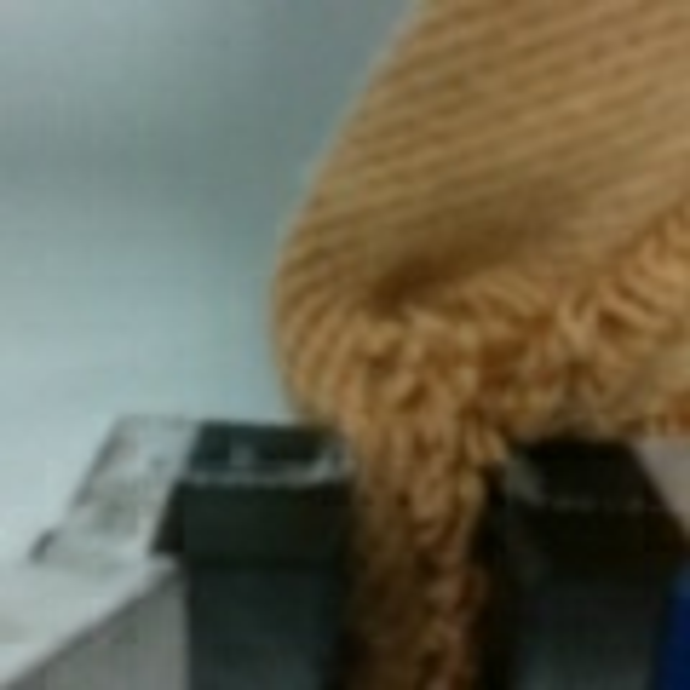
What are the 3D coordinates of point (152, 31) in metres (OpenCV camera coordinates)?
(-0.032, -0.049, 0.126)

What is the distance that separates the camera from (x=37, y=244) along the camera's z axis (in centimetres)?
14.0

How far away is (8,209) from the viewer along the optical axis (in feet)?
0.45

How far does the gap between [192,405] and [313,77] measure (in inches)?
2.43

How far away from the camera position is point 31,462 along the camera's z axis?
15.9 cm

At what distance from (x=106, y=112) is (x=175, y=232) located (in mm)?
21

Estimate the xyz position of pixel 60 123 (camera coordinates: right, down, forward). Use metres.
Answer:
(-0.047, -0.037, 0.131)

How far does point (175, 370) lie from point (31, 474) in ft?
0.11

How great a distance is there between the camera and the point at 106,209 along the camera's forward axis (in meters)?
0.14

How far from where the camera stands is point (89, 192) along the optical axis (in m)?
0.14

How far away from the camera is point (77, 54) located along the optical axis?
12.7 centimetres

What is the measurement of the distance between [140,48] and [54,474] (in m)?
0.08

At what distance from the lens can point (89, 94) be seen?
0.13 meters

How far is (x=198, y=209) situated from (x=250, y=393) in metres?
0.04

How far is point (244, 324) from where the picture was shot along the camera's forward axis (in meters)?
0.15

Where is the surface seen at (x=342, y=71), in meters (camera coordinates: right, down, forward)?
(-0.005, -0.045, 0.131)

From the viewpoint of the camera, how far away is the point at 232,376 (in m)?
0.16

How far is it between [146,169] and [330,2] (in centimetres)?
3.8
